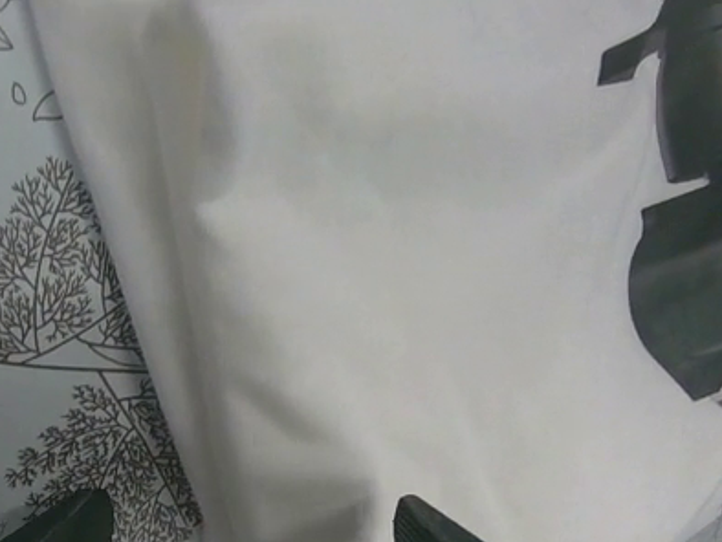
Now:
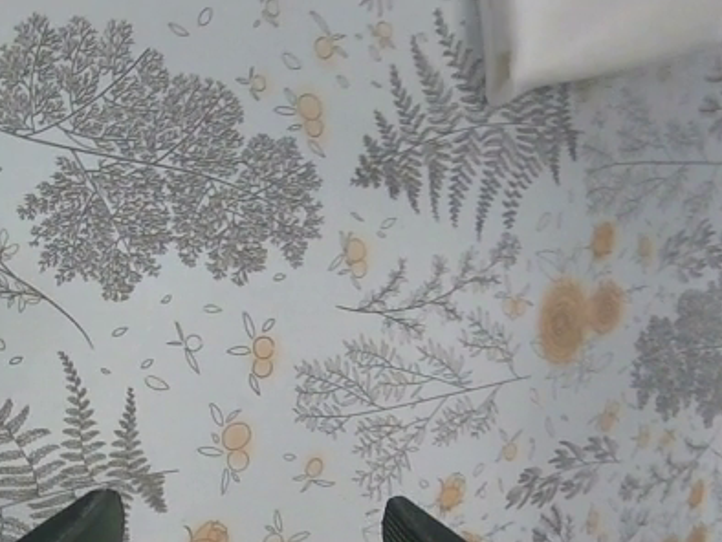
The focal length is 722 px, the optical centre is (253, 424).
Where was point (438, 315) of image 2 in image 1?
hidden
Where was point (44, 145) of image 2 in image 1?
[54, 371]
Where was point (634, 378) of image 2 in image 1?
out of view
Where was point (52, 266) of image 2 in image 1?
out of view
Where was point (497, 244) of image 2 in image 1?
hidden
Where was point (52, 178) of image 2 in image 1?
[64, 419]
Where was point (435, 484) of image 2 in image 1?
out of view
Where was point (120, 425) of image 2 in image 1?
out of view
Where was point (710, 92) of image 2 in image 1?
out of view
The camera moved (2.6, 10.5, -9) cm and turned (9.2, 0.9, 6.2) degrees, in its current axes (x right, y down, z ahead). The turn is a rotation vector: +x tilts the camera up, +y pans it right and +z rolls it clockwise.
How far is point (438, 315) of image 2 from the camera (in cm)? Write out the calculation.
Match in image 1: hidden, so can't triangulate
Depth ≈ 33.6 cm
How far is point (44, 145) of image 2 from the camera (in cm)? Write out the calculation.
Match in image 1: (54, 371)
Lens distortion: small
With the camera's turn undone = (54, 371) rotated by (-9.2, -0.9, -6.2) degrees = (43, 510)
Parallax in y = 510 − 145 = 365 px
Pixels from centre = 510 − 424 = 86 px
Depth = (focal length × move down − pixels from centre × move ahead) ÷ parallax = (722 × 10.5 − 86 × (-9)) ÷ 365 = (7581 − (-774)) ÷ 365 = 8355 ÷ 365 = 22.9 cm
